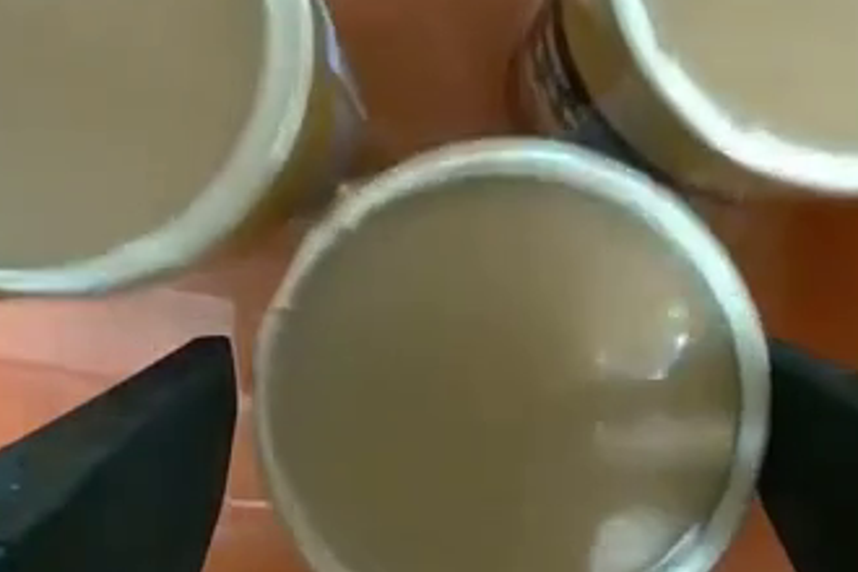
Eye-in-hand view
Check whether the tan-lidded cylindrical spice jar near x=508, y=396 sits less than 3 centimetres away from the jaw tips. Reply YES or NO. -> YES
